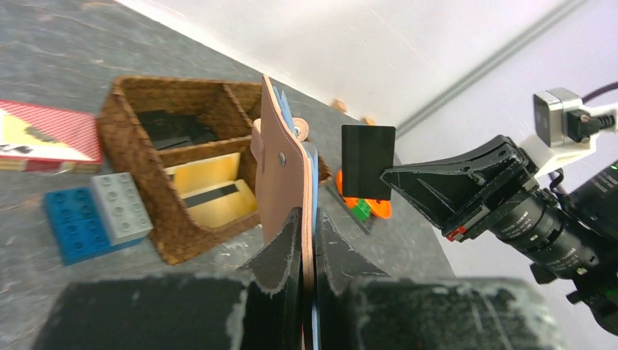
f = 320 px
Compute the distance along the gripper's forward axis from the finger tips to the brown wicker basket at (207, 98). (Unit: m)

Still 0.286 m.

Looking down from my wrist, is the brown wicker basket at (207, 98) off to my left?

Yep

